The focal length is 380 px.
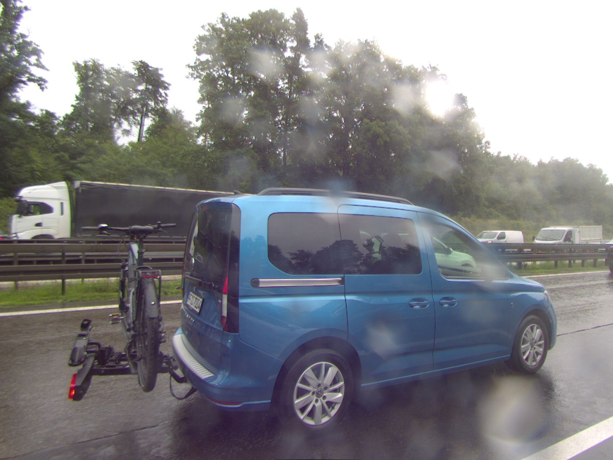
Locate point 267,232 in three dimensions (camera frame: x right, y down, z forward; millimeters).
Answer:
(-279, 21, 2735)

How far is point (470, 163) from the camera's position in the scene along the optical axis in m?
66.4

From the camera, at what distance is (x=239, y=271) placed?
2537mm

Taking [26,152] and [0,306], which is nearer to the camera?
[0,306]

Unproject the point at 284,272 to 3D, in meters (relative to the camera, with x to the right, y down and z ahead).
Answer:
(-0.15, 0.29, 2.66)

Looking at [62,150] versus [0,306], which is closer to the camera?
[0,306]

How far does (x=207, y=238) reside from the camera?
8.31 ft

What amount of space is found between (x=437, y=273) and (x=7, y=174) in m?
48.1

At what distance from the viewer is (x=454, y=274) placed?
363 cm

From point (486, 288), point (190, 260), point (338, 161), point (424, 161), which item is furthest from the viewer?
point (424, 161)

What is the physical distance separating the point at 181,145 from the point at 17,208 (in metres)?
16.2

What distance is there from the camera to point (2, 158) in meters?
38.1

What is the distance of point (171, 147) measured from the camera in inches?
1825

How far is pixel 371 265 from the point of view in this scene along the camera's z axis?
314 centimetres

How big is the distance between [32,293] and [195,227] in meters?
7.92

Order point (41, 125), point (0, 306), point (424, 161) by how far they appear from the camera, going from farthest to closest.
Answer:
point (424, 161) → point (41, 125) → point (0, 306)

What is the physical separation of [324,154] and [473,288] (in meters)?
45.0

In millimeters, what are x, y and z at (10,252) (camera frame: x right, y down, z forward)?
(-7203, 532, 9442)

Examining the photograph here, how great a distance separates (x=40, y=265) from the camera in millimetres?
8046

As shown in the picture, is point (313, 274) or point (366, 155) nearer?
point (313, 274)

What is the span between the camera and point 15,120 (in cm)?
3266

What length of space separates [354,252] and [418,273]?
26.1 inches

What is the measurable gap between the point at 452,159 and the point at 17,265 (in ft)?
227
